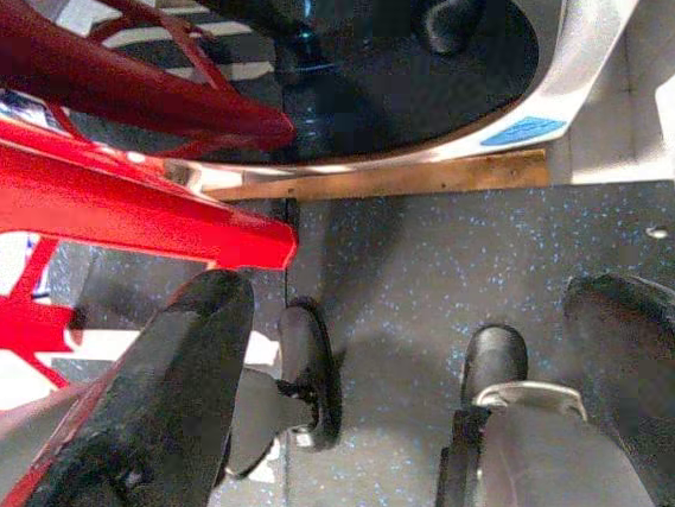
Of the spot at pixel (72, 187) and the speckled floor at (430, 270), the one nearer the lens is the spot at pixel (72, 187).
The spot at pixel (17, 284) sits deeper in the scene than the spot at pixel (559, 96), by 277 millimeters.
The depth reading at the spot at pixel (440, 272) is 619 millimeters.
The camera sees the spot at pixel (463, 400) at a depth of 569 millimeters.
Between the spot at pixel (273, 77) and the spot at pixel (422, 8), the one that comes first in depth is the spot at pixel (422, 8).
